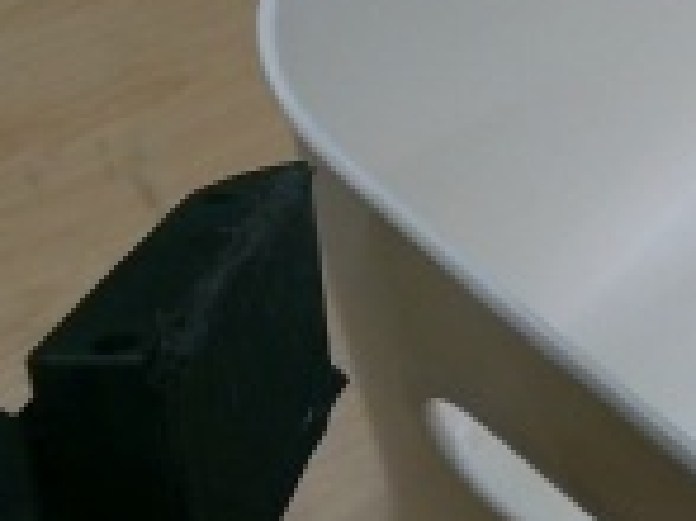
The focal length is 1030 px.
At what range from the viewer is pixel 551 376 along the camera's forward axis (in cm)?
11.7

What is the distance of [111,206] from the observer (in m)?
0.318

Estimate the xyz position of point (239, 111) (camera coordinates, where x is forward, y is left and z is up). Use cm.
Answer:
(33.6, 3.2, 4.6)

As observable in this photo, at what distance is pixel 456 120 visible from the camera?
0.225m

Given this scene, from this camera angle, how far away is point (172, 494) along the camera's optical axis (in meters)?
0.079

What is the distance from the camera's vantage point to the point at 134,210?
31.6cm

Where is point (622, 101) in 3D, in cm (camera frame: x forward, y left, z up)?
(26.0, -7.1, 4.1)

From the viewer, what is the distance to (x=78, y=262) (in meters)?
0.307

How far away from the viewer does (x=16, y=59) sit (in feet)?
1.171

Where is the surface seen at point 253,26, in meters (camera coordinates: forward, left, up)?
(0.359, 0.029, 0.078)

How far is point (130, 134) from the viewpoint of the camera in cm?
33.4

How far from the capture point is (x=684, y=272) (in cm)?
26.9
